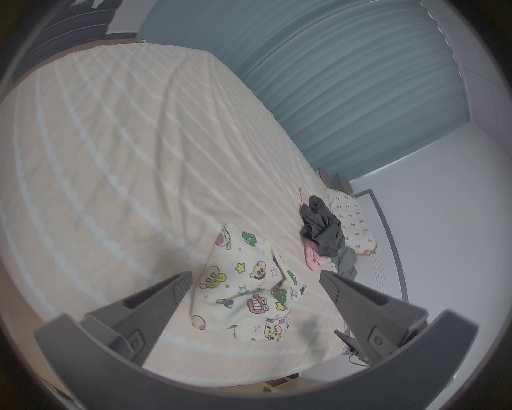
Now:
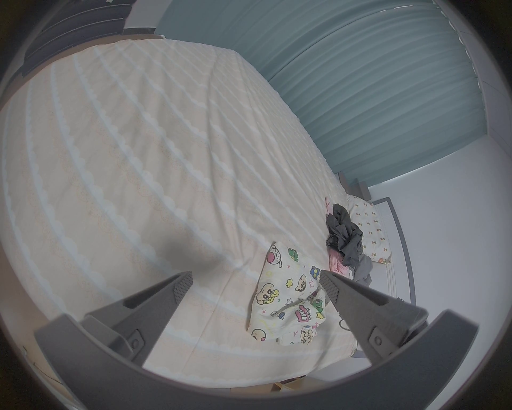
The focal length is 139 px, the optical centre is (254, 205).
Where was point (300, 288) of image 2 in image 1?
[257, 275]
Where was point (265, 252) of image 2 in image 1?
[215, 235]
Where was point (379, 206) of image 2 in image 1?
[361, 198]
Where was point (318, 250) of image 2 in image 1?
[289, 239]
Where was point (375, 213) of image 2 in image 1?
[357, 206]
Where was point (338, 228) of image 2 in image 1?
[312, 218]
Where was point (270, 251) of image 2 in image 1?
[221, 233]
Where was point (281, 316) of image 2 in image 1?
[227, 304]
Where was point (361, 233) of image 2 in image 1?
[338, 222]
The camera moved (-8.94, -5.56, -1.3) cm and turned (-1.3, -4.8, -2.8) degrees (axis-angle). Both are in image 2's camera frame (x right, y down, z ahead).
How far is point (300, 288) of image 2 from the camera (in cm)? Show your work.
Same point in image 1: (257, 275)
Lens distortion: too large to triangulate
Depth ≈ 29.8 cm
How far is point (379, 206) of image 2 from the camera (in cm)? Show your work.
Same point in image 1: (361, 198)
Lens distortion: too large to triangulate
Depth ≈ 119.6 cm
